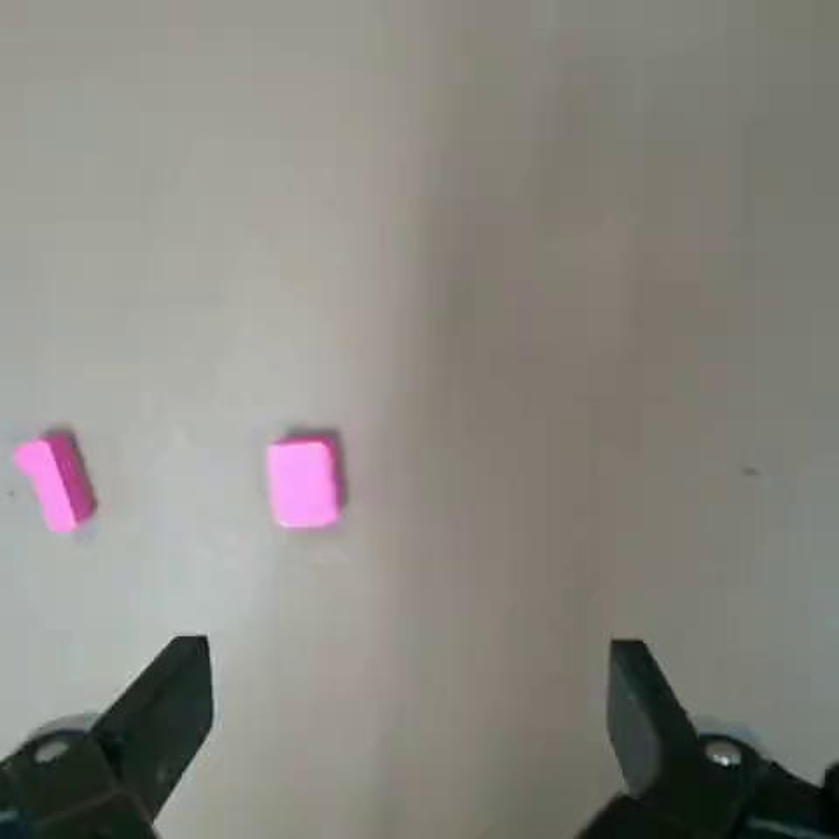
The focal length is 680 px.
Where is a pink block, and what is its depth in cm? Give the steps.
Location: (49, 458)
Edges: (38, 439), (79, 522)
Size in pixels = √((79 − 38)² + (522 − 439)²) = 93 px
Actual size ≈ 3.6 cm
Distance = focal length × actual size / size in pixels = 680 × 3.6 / 93 = 26.3 cm
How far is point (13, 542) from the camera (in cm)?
28.2
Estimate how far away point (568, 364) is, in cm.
26.3
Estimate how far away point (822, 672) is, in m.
0.283
